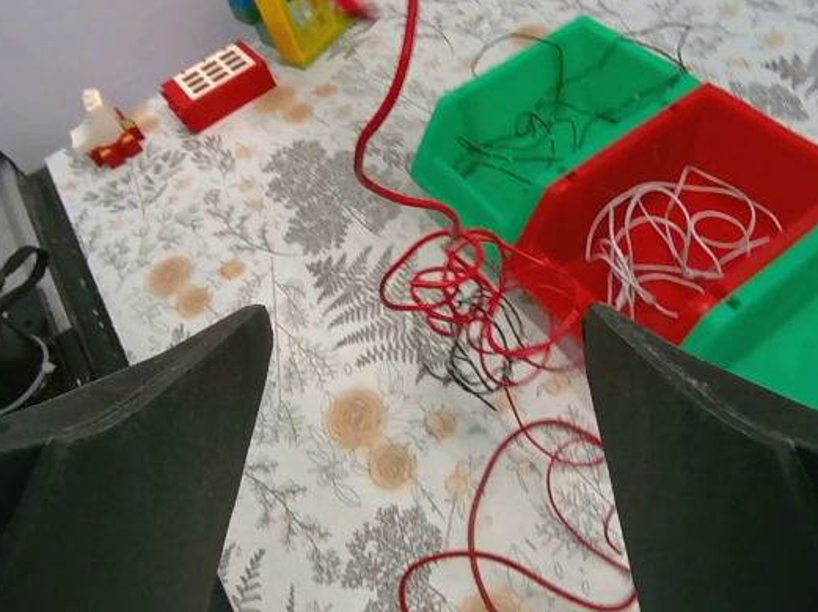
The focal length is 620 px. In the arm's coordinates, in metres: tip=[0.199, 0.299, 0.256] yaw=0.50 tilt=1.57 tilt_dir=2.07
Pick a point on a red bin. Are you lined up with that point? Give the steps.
Red bin: pixel (807, 181)
Spot straight below the gripper: (515, 560)
Error right in the image: about 0.199 m
Error up in the image: about 0.187 m
Image right, in the arm's axes = (cos(yaw), sin(yaw)) = (cos(0.50), sin(0.50)) = (0.878, 0.479)
Image up, in the arm's axes = (-sin(yaw), cos(yaw)) = (-0.479, 0.878)
Move = error right * image right + error up * image up = 0.199 * (0.878, 0.479) + 0.187 * (-0.479, 0.878) = (0.085, 0.260) m
Target = tip + move = (0.199, 0.299) + (0.085, 0.260) = (0.284, 0.559) m
Length of the move = sqrt(0.085^2 + 0.260^2) = 0.274 m
Lined up (within 0.02 m)? 0.274 >= 0.02, so no
